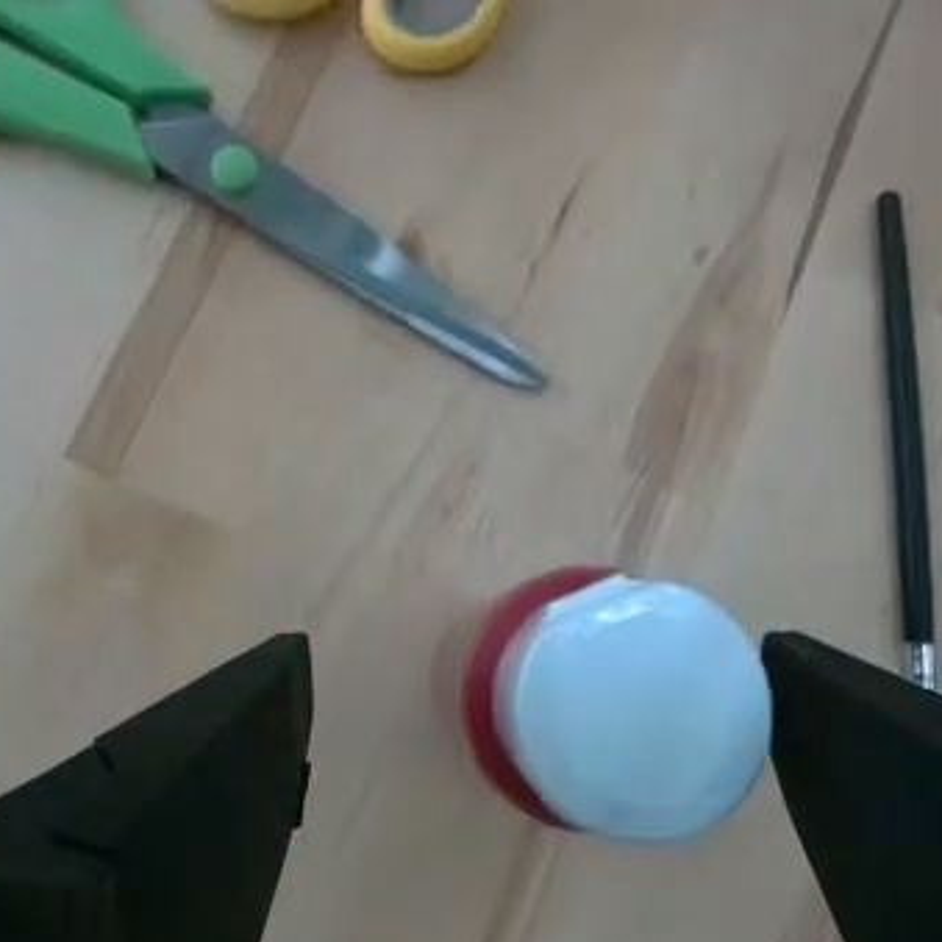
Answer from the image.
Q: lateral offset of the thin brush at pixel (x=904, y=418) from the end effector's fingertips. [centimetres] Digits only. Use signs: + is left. -9.0
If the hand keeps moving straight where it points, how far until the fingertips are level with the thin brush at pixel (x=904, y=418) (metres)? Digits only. 0.102
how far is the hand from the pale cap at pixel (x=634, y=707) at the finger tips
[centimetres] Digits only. 1.7
